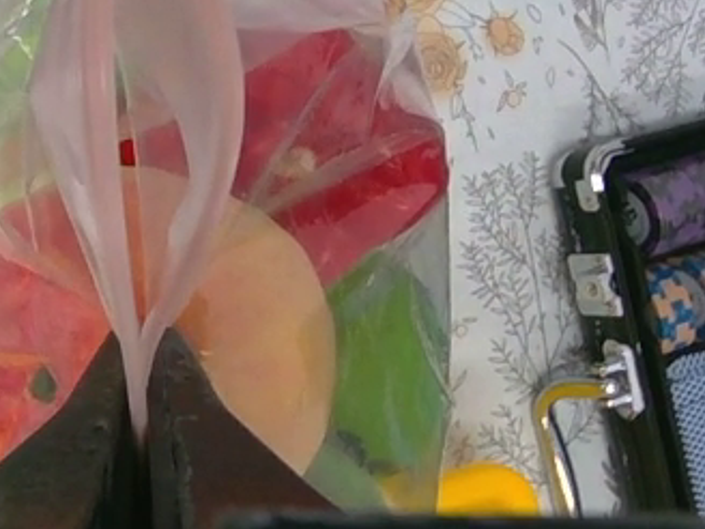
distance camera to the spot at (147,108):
12.4 centimetres.
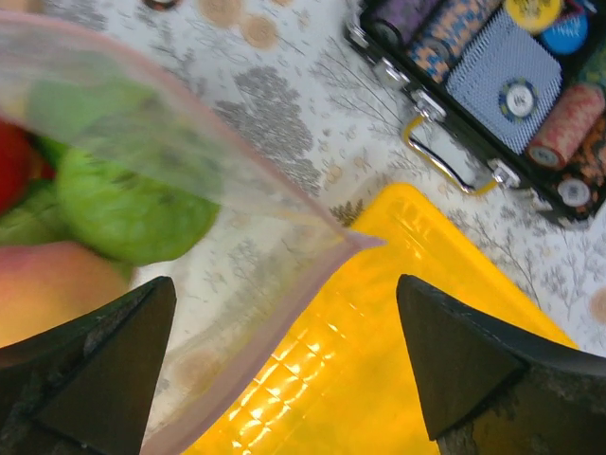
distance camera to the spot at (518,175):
38.1 centimetres.
